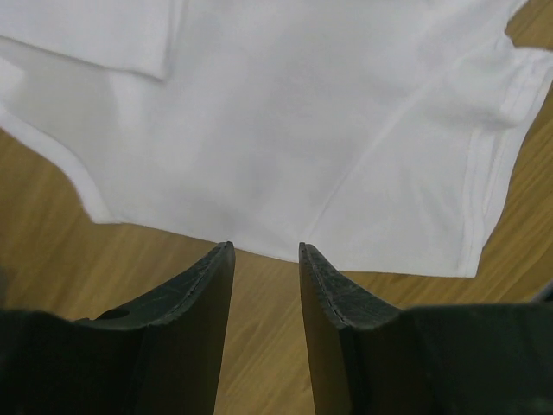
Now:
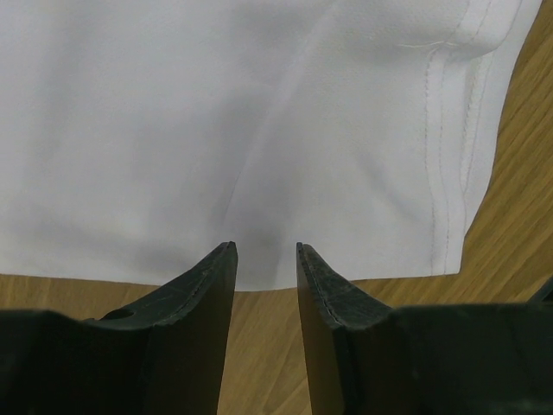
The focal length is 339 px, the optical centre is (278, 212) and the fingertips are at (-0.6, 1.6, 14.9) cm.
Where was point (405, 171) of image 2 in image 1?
[447, 197]
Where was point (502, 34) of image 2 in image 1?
[522, 117]
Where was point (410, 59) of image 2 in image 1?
[463, 125]
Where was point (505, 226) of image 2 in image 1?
[508, 248]
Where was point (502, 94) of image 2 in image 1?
[514, 156]
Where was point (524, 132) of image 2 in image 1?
[526, 183]
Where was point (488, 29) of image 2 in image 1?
[515, 113]
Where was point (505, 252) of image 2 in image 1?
[507, 267]
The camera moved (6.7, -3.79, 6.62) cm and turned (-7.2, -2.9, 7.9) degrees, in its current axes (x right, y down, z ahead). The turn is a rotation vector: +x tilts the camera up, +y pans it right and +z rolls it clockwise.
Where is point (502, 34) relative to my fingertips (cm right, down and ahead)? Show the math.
Match in image 1: (522, 117)
Lens distortion: too large to triangulate
Depth ≈ 13.1 cm
Right of the camera ≈ 8.8 cm
Down from the camera ≈ -7.0 cm
Offset = (right, down, depth) − fingertips = (8.8, -7.0, 13.1) − (-0.6, 1.6, 14.9) = (9.4, -8.6, -1.8) cm
Between the fingers? no
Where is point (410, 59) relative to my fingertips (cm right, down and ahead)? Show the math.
Match in image 1: (463, 125)
Lens distortion: small
Corrected for the turn = (463, 125) rotated by (7.2, 2.9, -7.9) degrees = (477, 46)
Parallax in x = 477 − 410 = 67 px
Pixels from centre = 477 − 278 = 199 px
Depth = (focal length × move right − pixels from centre × move ahead) ÷ parallax = (339 × 6.7 − 199 × 6.62) ÷ 67 = (2271.3 − 1317.38) ÷ 67 = 953.92 ÷ 67 = 14.2 cm
Right of the camera = (x − centre x) × depth ÷ focal length = (410 − 278) × 14.2 ÷ 339 = 5.5 cm
Down from the camera = (y − centre y) × depth ÷ focal length = (59 − 212) × 14.2 ÷ 339 = -6.4 cm
Offset = (right, down, depth) − fingertips = (5.5, -6.4, 14.2) − (-0.6, 1.6, 14.9) = (6.1, -8.0, -0.7) cm
Between the fingers? no
